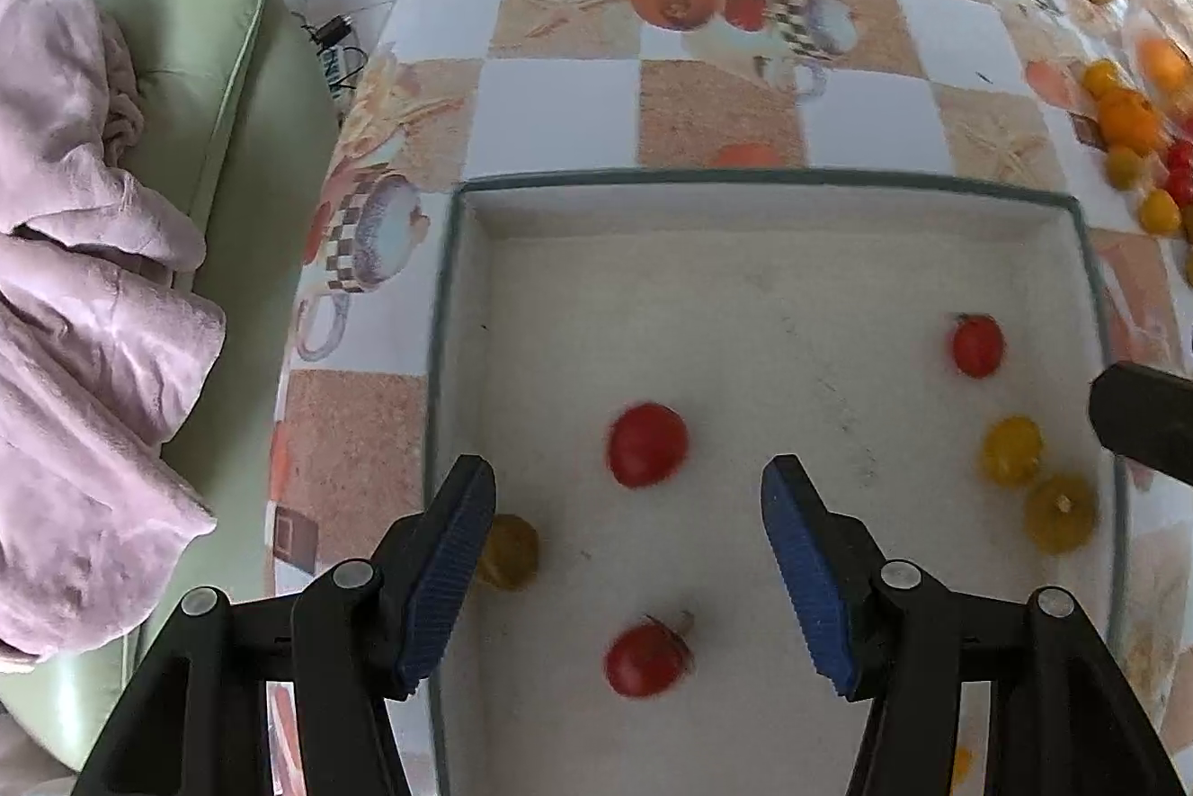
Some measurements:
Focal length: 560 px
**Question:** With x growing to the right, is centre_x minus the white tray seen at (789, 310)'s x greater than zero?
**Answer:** no

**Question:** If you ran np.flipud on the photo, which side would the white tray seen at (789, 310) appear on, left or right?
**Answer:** right

